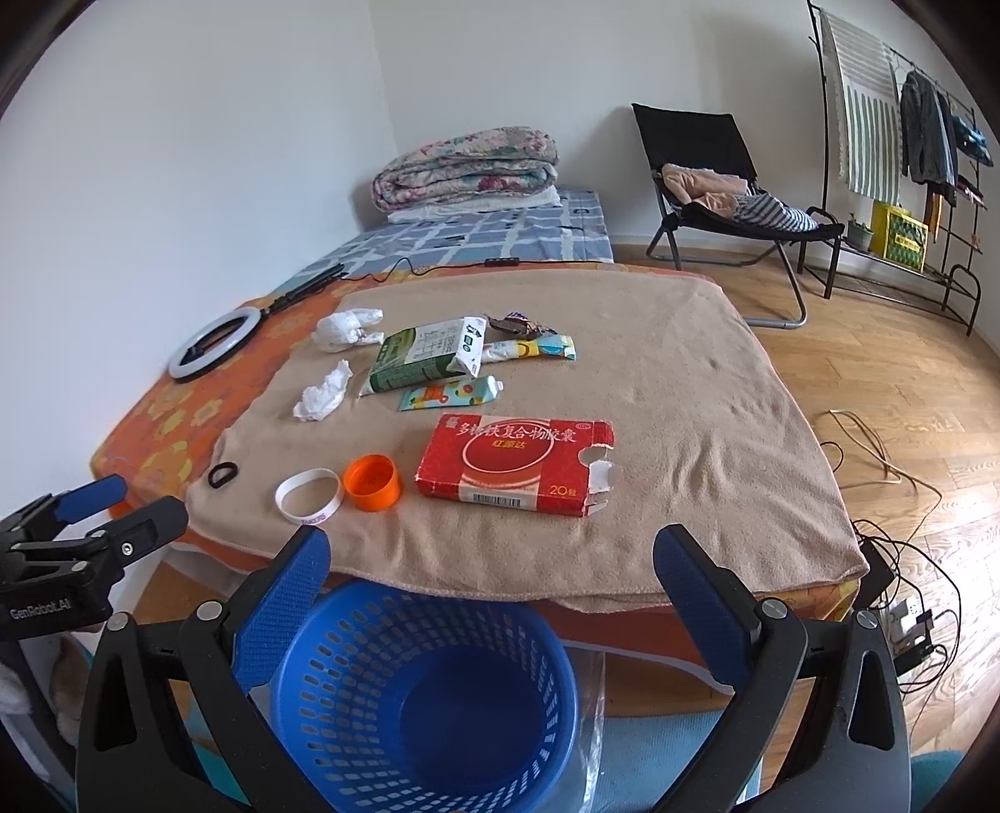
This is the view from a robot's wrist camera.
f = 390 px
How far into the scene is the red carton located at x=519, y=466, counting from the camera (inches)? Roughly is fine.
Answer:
About 11 inches.
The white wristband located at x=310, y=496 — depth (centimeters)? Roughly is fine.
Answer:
It's about 32 centimeters away.
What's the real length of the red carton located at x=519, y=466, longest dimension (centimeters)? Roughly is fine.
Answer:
I make the red carton located at x=519, y=466 about 15 centimeters.
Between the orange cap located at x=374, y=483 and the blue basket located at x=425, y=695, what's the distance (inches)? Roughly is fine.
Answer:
Around 13 inches, point to point.
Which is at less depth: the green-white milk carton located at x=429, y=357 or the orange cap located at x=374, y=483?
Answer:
The orange cap is the nearer one.
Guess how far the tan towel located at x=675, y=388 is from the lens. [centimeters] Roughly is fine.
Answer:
Depth: 37 centimeters.
